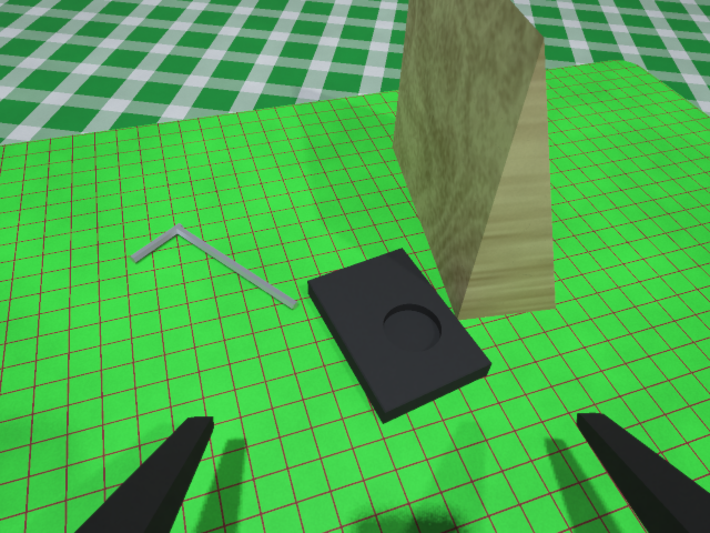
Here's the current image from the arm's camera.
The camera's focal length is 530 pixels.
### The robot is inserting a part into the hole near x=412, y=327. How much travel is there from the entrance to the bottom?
Around 0.4 cm

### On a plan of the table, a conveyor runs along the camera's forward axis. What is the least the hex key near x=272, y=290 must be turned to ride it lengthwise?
Around 56 degrees

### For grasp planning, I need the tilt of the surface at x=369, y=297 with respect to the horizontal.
Around 0 degrees

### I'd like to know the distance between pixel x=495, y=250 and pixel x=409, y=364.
Around 5.3 cm

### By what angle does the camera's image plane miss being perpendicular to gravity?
Around 42 degrees

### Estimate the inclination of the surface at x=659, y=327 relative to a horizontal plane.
Around 0 degrees

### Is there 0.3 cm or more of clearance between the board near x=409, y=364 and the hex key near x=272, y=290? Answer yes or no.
Yes

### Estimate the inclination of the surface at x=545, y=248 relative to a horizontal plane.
Around 90 degrees

